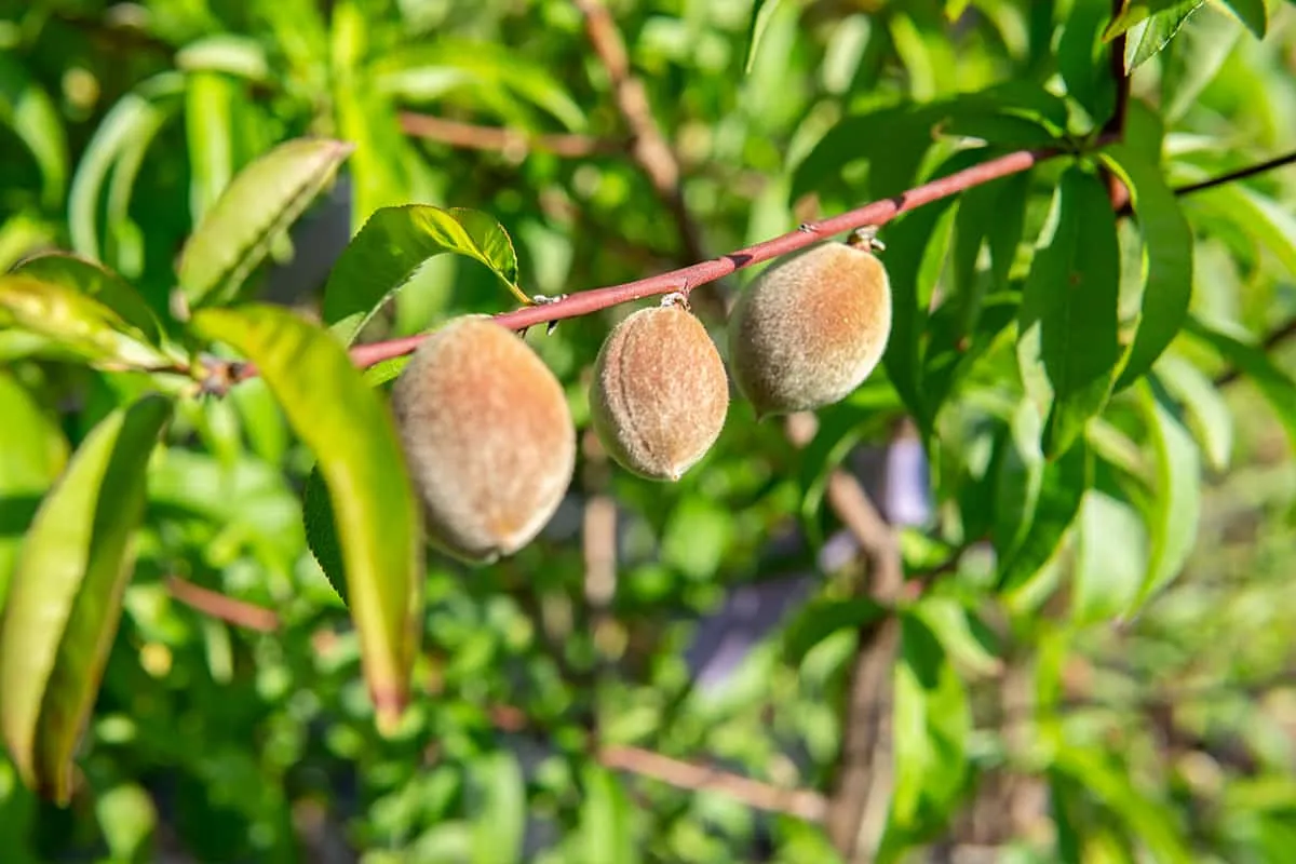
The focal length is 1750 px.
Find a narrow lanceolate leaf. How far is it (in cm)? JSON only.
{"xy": [349, 481], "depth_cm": 24.1}
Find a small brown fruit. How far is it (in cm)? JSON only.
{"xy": [485, 437], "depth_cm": 26.7}
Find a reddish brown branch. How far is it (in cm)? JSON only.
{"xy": [504, 137], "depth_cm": 61.8}
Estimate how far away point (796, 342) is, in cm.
32.4
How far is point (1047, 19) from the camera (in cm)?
47.0
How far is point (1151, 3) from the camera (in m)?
0.327
